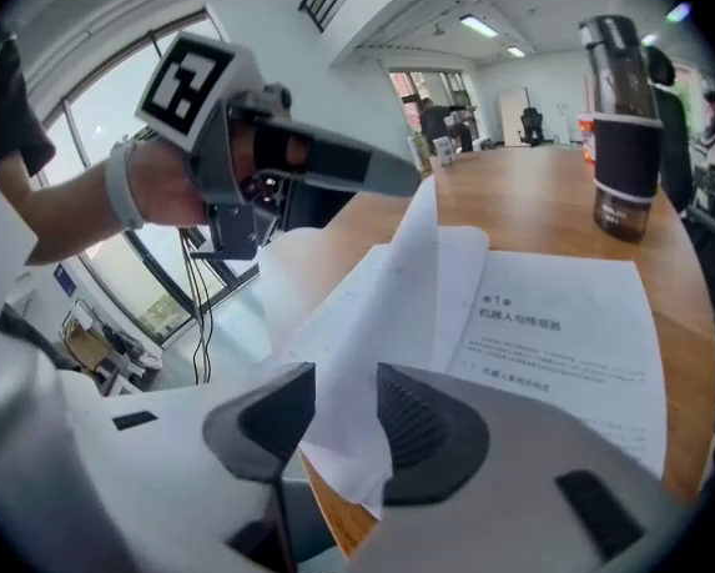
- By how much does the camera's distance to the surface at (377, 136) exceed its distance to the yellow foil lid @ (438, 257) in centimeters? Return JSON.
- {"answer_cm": null}
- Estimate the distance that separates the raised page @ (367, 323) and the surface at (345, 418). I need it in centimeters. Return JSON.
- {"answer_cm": 10}
